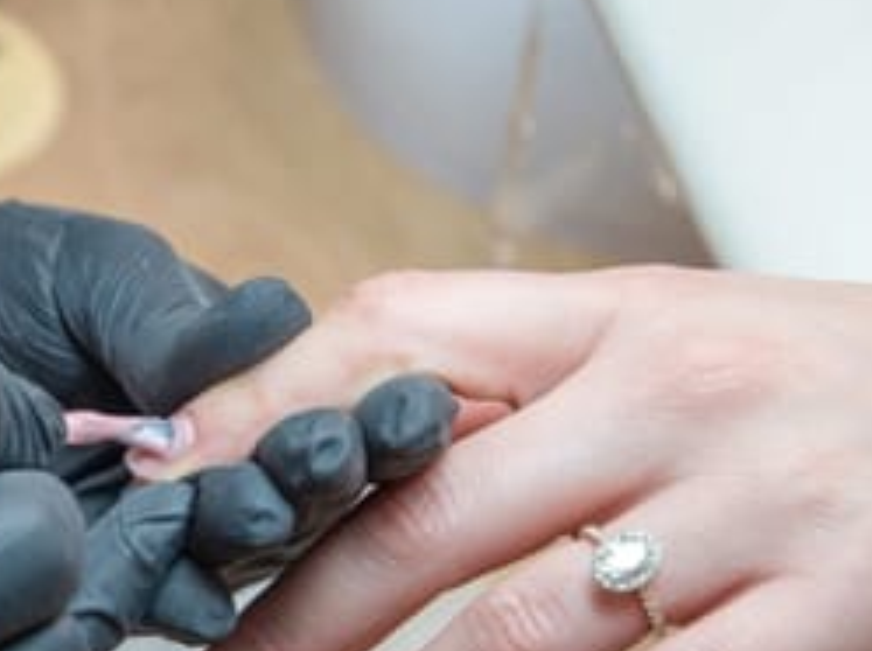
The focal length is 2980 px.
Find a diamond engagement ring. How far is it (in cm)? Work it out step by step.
Position in the image: (628, 568)
Edge pixels: (597, 526), (667, 628)
Size in pixels = √((667 - 597)² + (628 - 526)²) = 124 px
Real size ≈ 1.9 cm
Depth = focal length × real size / size in pixels = 2980 × 1.9 / 124 = 45.7 cm
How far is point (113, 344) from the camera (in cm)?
49.5
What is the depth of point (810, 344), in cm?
46.2
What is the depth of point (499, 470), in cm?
46.7
